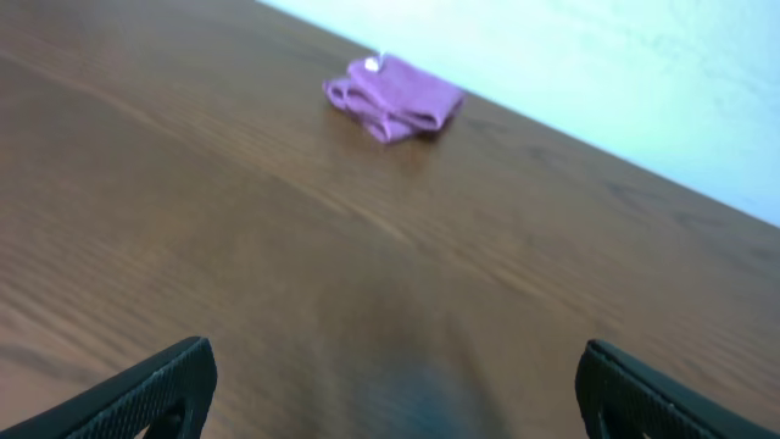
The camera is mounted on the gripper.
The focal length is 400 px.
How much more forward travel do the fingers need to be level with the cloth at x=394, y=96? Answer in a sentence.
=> The gripper's remaining advance to be level with the cloth at x=394, y=96 is 37 cm.
